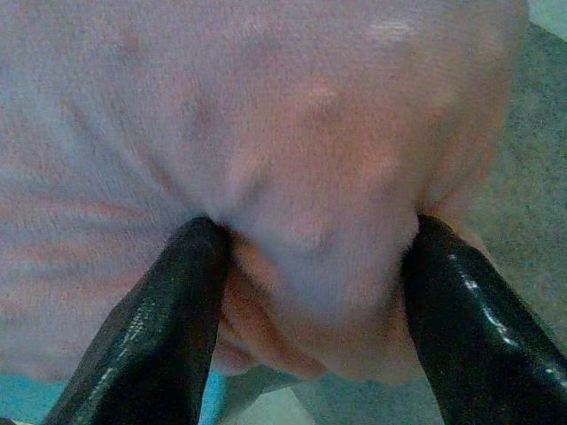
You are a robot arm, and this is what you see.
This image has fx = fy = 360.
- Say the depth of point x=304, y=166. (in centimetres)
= 7.1
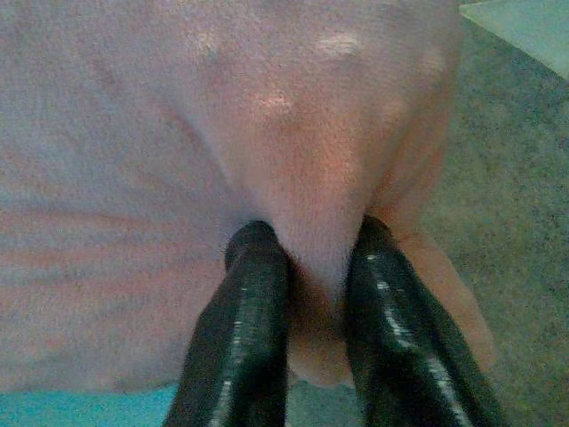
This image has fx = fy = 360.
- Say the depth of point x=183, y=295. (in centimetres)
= 10.9
